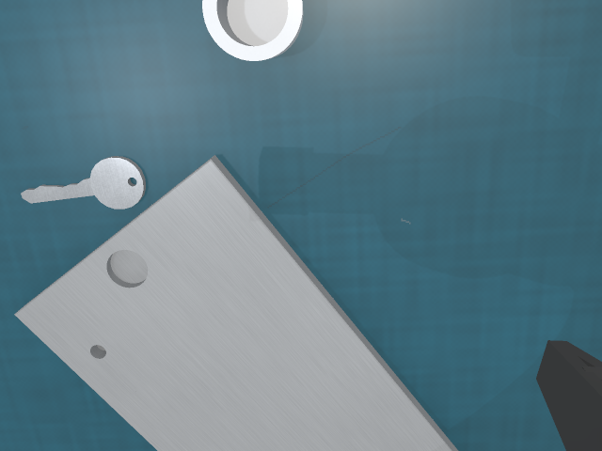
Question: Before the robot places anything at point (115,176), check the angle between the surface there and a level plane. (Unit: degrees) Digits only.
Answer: 0

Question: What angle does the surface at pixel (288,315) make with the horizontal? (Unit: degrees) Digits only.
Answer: 0

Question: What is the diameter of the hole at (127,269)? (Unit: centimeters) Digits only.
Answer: 2

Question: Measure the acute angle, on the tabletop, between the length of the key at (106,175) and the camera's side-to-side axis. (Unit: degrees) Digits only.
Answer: 17

